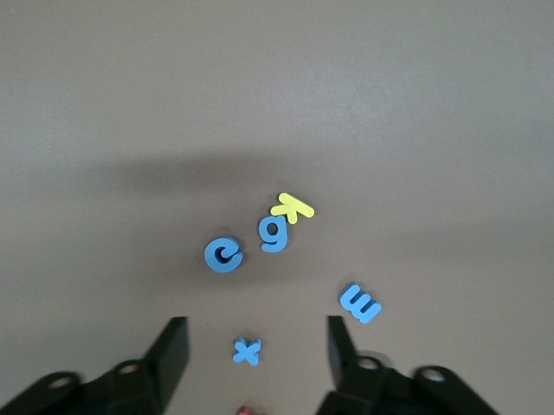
From the viewpoint of this photo, the surface at (185, 311) is 31.0 centimeters away.
The segment joining the surface at (508, 322) and the surface at (185, 311) has a length of 30.2 centimeters.
In camera coordinates, the surface at (31, 55) has a depth of 26.3 centimeters.
From the lens, the surface at (268, 75) is about 26.6 centimeters away.
The surface at (508, 322) sits 31.1 centimeters from the camera.
